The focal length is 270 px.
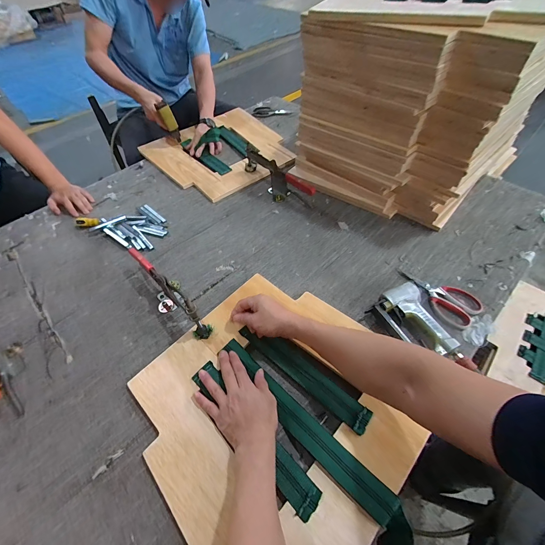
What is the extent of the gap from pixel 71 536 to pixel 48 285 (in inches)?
21.77

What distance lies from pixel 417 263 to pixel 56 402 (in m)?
0.86

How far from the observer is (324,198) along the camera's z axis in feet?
2.88

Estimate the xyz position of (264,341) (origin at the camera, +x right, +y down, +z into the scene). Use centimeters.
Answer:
(-1.7, 14.5, 57.5)

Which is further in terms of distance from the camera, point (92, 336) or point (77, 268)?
point (77, 268)

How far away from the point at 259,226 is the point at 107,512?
2.245 ft

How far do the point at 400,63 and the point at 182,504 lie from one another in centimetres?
90.1

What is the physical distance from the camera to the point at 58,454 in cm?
49.4

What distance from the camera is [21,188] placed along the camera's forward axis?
40.75 inches

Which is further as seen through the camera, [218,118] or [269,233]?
[218,118]

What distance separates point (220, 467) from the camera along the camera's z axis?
1.495ft

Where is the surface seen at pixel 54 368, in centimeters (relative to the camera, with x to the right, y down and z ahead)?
(-46.7, 20.6, 58.6)

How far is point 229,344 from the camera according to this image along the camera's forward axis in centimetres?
57.8

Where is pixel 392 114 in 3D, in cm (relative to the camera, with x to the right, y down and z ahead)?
(28.0, -36.9, 64.0)

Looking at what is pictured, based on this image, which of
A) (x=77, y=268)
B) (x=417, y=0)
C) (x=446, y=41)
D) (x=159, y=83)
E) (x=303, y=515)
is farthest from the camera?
(x=159, y=83)

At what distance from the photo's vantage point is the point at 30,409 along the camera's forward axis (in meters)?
0.53

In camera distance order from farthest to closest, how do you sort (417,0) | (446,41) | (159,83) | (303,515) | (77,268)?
1. (159,83)
2. (77,268)
3. (417,0)
4. (446,41)
5. (303,515)

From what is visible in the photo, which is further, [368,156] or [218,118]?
[218,118]

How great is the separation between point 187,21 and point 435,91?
3.515ft

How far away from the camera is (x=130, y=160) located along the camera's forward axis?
3.724ft

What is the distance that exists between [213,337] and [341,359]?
0.919ft

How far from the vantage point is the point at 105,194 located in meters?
0.95

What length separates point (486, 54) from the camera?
0.49 metres
